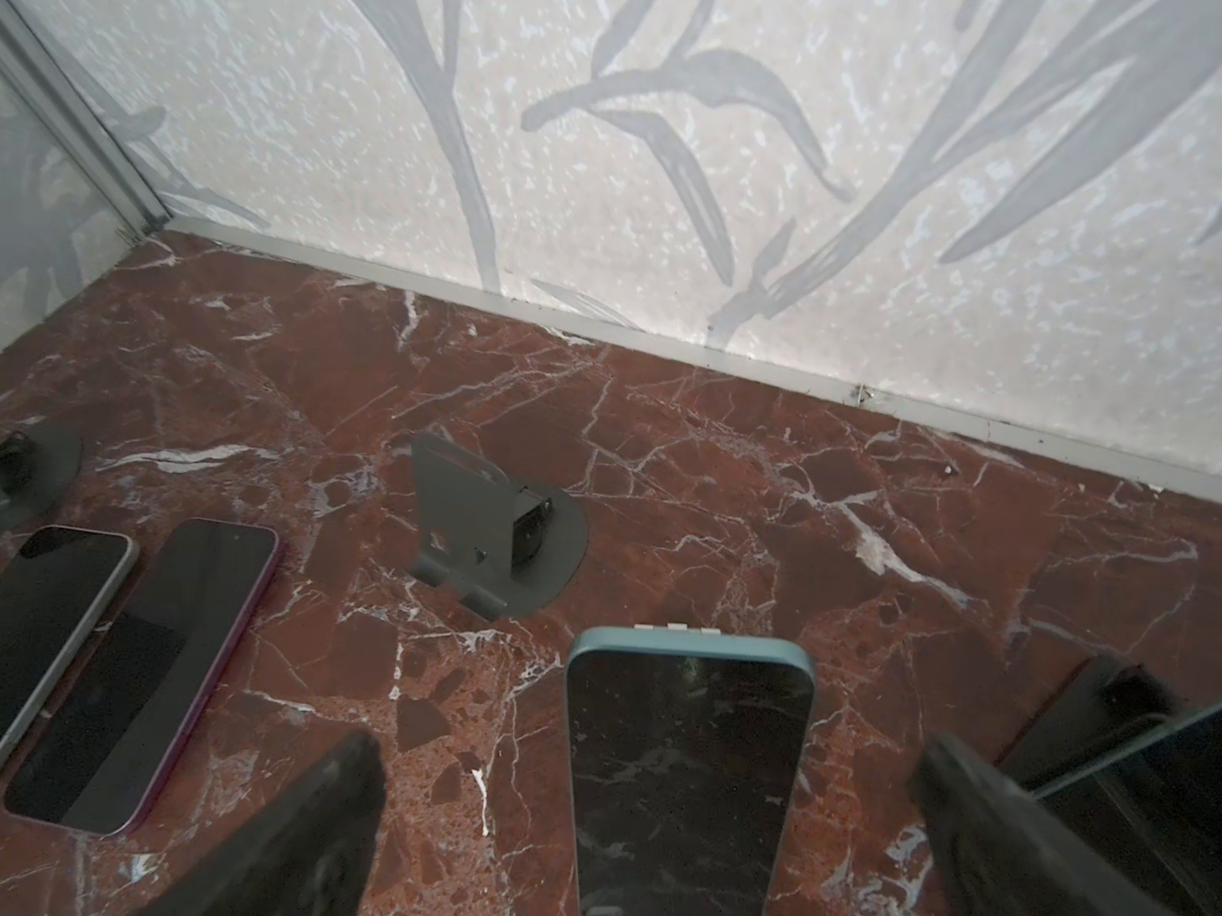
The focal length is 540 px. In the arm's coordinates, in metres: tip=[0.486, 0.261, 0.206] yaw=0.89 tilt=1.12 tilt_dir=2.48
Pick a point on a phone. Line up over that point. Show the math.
Phone: at (687, 780)
Spot straight below the gripper: (650, 818)
Gap right in the picture ≈ 0.012 m
Gap up in the picture ≈ 0.007 m
Picture right, in the arm's axes = (cos(yaw), sin(yaw)) = (cos(0.89), sin(0.89)) = (0.629, 0.777)
Picture up, in the arm's axes = (-sin(yaw), cos(yaw)) = (-0.777, 0.629)
Move = gap right * picture right + gap up * picture up = 0.012 * (0.629, 0.777) + 0.007 * (-0.777, 0.629) = (0.002, 0.014) m
New position = tip + move = (0.486, 0.261) + (0.002, 0.014) = (0.488, 0.275) m
Length of the move = sqrt(0.002^2 + 0.014^2) = 0.014 m
Lined up to begin with (within 0.02 m)? 0.014 < 0.02, so yes
